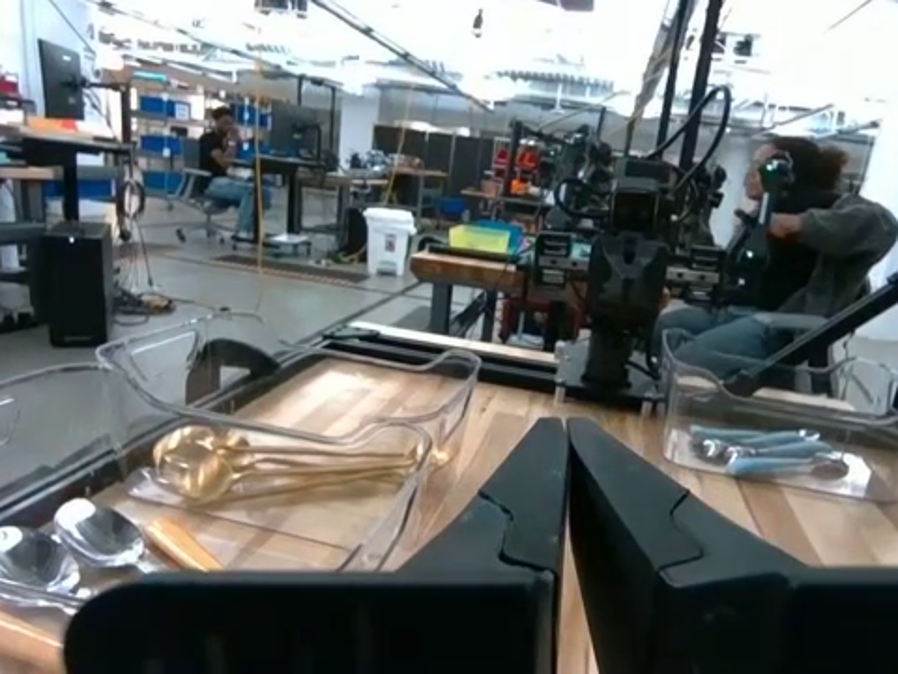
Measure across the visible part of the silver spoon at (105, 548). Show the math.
Actual span: about 3.5 cm
Opposite edges: (94, 566), (126, 517)
Apparent span = sqrt((126 - 94)^2 + (566 - 517)^2) = 59 px
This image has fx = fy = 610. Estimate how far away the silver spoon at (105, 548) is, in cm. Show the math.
Distance = focal length * actual span / apparent span = 610 * 3.5 / 59 = 36.2 cm
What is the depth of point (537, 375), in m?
0.782
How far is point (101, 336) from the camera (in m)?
3.128
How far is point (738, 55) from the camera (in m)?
4.840
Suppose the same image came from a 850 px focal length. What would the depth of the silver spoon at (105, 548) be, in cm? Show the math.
Distance = focal length * actual span / apparent span = 850 * 3.5 / 59 = 50.4 cm
